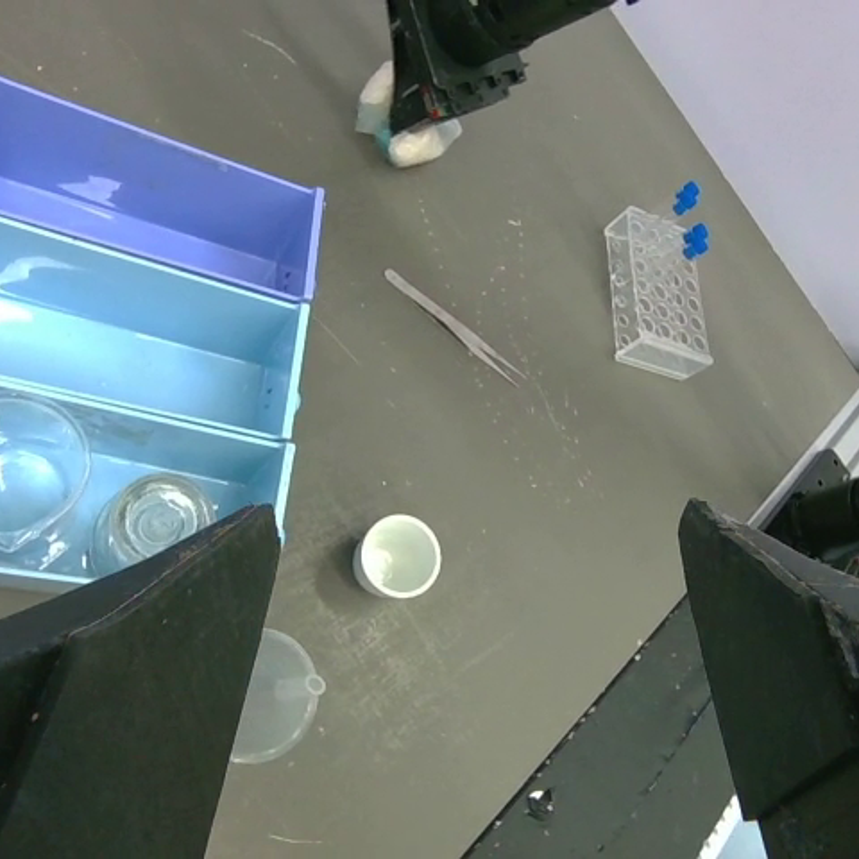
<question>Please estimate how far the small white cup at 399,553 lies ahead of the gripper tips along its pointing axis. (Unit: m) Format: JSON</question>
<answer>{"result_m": 0.122}</answer>
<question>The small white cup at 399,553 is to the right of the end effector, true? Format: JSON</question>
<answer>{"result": false}</answer>
